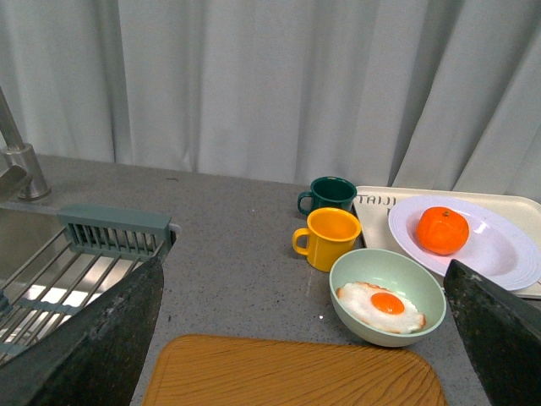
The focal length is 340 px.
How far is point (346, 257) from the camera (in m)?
0.44
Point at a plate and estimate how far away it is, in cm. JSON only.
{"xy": [499, 251], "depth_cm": 54.6}
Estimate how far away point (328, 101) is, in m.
0.61
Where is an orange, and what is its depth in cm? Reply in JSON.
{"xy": [442, 230], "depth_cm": 50.9}
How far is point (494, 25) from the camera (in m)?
0.51
